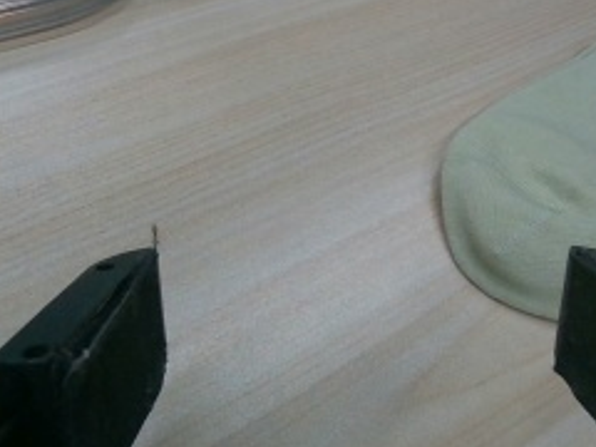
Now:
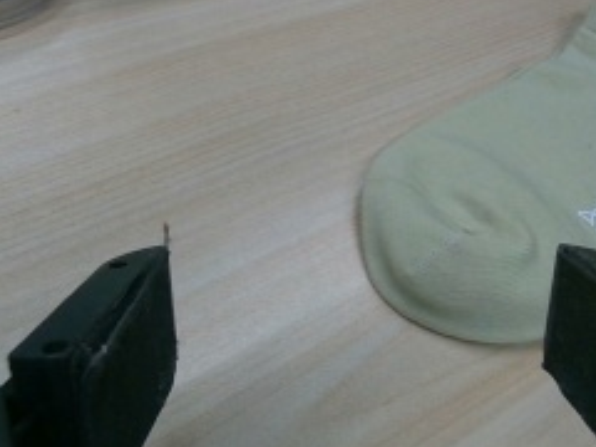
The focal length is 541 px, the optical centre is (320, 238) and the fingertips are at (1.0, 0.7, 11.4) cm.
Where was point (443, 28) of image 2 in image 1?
[506, 8]
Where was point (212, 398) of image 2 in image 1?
[306, 380]
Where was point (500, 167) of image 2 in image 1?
[580, 145]
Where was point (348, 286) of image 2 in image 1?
[433, 268]
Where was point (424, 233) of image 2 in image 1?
[509, 211]
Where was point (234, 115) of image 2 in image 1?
[305, 99]
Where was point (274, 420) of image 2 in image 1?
[370, 402]
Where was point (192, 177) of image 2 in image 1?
[268, 162]
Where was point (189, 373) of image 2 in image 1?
[282, 356]
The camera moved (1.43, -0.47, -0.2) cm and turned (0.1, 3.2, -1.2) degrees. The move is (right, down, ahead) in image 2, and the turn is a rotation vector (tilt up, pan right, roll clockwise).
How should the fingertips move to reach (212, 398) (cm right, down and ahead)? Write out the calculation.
Same point in image 1: (306, 380)
Lens distortion: small
With the camera's turn undone = (306, 380) rotated by (-0.1, -3.2, 1.2) degrees = (273, 381)
Parallax in x = 273 - 212 = 61 px
Pixels from centre = 273 - 320 = -47 px
Depth = (focal length · move right - pixels from centre · move ahead) / parallax = (541 · 1.43 - (-47) · (-0.2)) / 61 = (773.63 - 9.4) / 61 = 764.23 / 61 = 12.5 cm
Right of the camera = (x - centre x) · depth / focal length = (212 - 320) · 12.5 / 541 = -2.5 cm
Down from the camera = (y - centre y) · depth / focal length = (398 - 238) · 12.5 / 541 = 3.7 cm
Offset = (right, down, depth) - fingertips = (-2.5, 3.7, 12.5) - (1.0, 0.7, 11.4) = (-3.5, 3.0, 1.1) cm
If I closed now, would that point be between the fingertips? no
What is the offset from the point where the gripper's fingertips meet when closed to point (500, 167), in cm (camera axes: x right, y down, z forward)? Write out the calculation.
Same point in image 1: (580, 145)
Lens distortion: small
With the camera's turn undone = (580, 145) rotated by (-0.1, -3.2, 1.2) degrees = (545, 153)
Parallax in x = 545 - 500 = 45 px
Pixels from centre = 545 - 320 = 225 px
Depth = (focal length · move right - pixels from centre · move ahead) / parallax = (541 · 1.43 - 225 · (-0.2)) / 45 = (773.63 - (-45)) / 45 = 818.63 / 45 = 18.2 cm
Right of the camera = (x - centre x) · depth / focal length = (500 - 320) · 18.2 / 541 = 6.1 cm
Down from the camera = (y - centre y) · depth / focal length = (167 - 238) · 18.2 / 541 = -2.4 cm
Offset = (right, down, depth) - fingertips = (6.1, -2.4, 18.2) - (1.0, 0.7, 11.4) = (5.1, -3.1, 6.8) cm
If I closed now, would that point be between the fingertips? no
